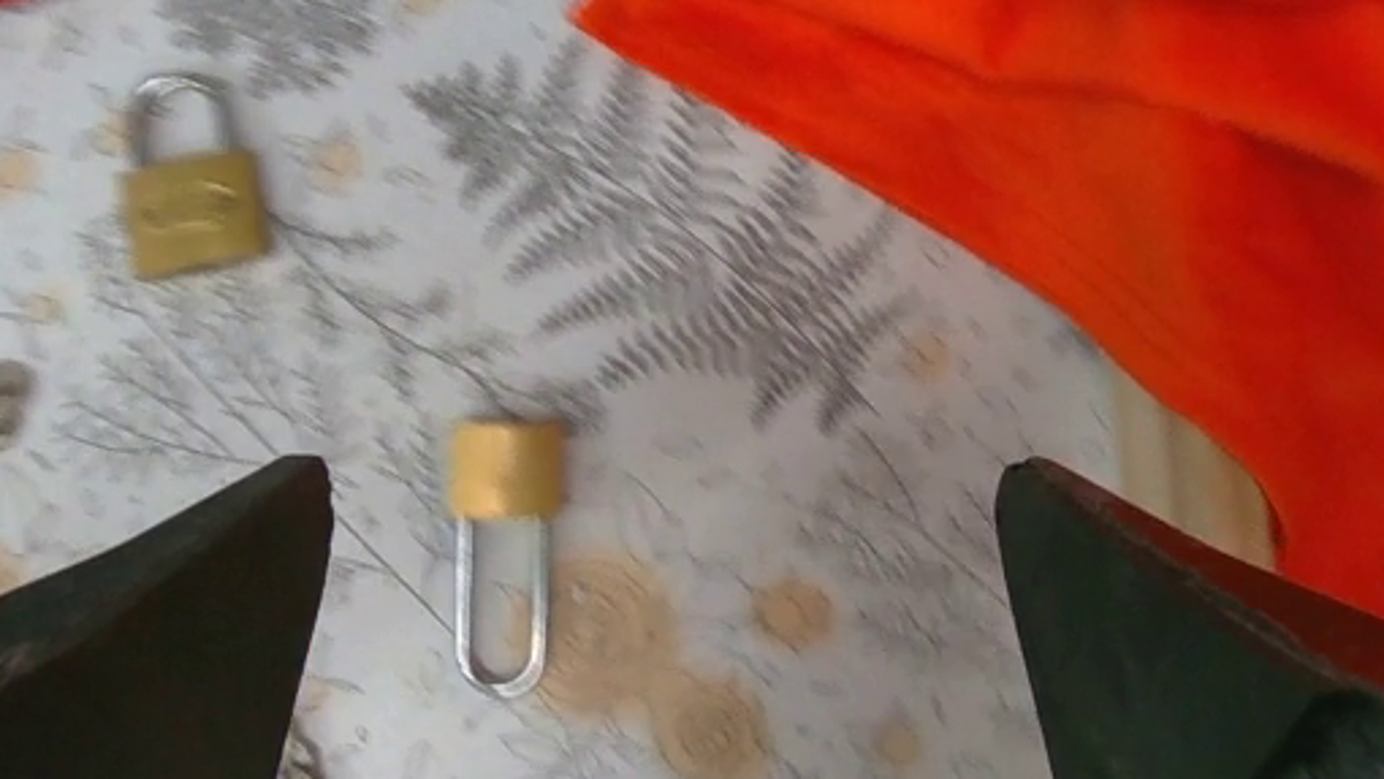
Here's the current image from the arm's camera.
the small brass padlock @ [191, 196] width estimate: 4cm
